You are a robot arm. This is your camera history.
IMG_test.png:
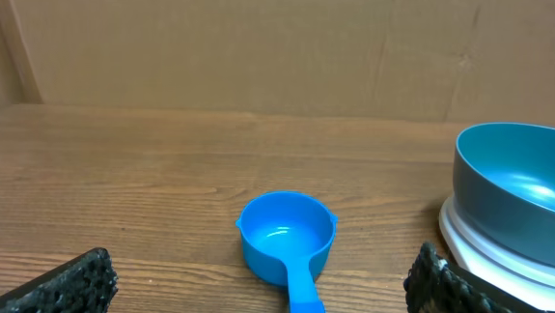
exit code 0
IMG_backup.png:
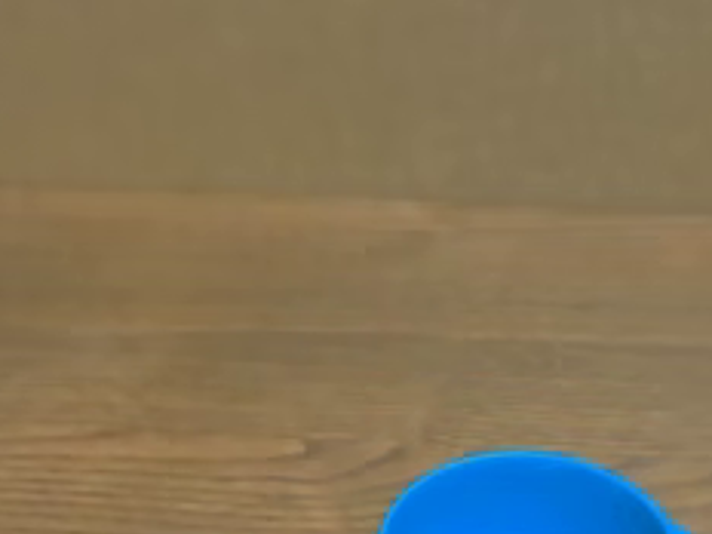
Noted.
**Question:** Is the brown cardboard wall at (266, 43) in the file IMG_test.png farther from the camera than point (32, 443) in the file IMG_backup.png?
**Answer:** yes

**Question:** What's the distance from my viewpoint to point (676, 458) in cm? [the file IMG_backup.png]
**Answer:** 38.2 centimetres

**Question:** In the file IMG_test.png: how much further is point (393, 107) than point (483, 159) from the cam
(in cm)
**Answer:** 25.3 centimetres

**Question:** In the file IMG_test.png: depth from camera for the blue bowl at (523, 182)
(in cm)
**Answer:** 35.5 centimetres

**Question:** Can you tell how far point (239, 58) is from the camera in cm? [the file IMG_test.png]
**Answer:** 57.1 centimetres

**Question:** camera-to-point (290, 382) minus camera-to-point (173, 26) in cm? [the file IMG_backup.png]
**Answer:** -16.1 centimetres

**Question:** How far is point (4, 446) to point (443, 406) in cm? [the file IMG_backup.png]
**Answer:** 17.8 centimetres

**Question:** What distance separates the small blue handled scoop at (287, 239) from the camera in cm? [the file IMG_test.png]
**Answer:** 31.8 centimetres

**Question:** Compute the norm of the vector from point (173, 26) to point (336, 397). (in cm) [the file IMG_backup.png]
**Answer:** 27.8 centimetres

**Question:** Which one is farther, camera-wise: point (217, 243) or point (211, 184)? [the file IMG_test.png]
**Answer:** point (211, 184)

